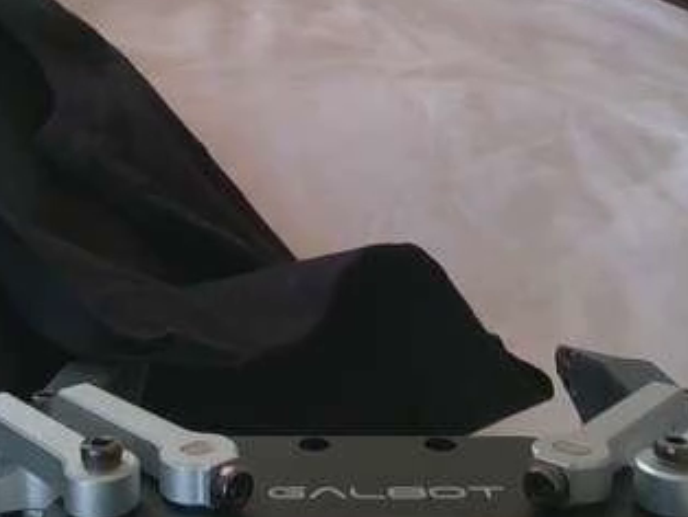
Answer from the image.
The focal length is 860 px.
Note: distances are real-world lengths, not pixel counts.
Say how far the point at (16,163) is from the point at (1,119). 3.3 centimetres
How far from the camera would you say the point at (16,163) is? 30.5 centimetres
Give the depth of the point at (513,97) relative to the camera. 58.9 centimetres
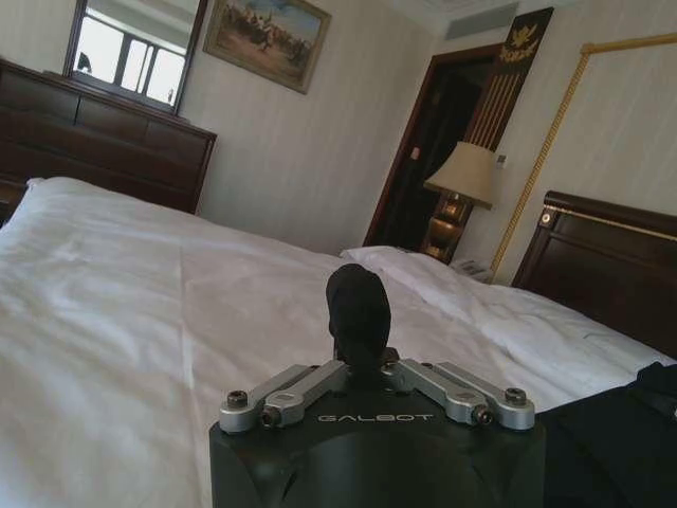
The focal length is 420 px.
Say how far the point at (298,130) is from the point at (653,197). 240.5 centimetres
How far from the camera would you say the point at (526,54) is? 258.8 centimetres
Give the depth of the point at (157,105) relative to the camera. 285.3 centimetres
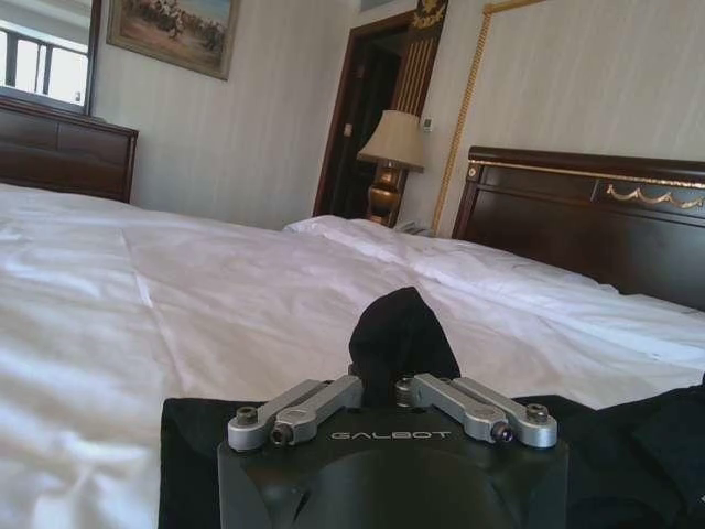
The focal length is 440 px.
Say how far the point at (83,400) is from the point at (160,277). 37.9 centimetres
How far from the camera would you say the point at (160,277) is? 72.3 centimetres
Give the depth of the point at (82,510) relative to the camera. 25.7 centimetres
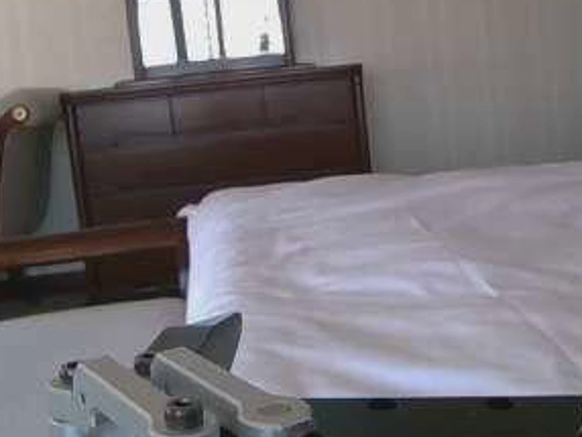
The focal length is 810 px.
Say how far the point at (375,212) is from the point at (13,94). 199.8 centimetres
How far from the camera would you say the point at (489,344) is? 67.6 centimetres
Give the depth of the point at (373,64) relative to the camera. 364.1 centimetres
